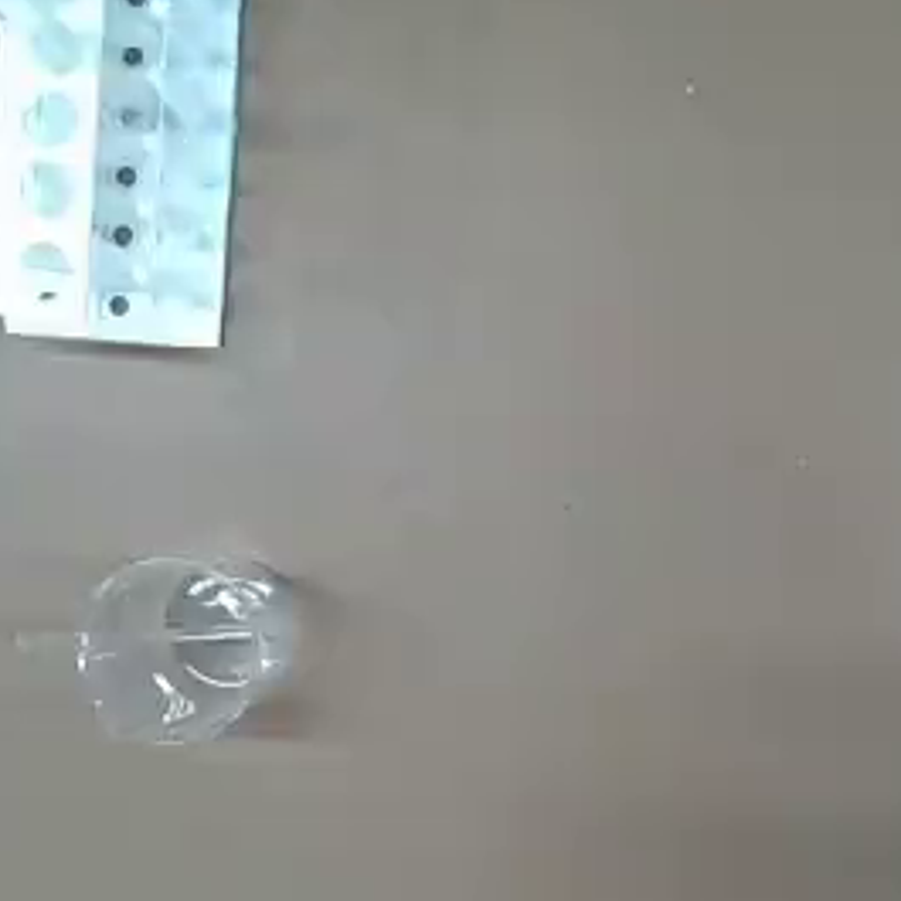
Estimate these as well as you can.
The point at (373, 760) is 0.0 cm above the table.
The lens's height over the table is 63.6 cm.
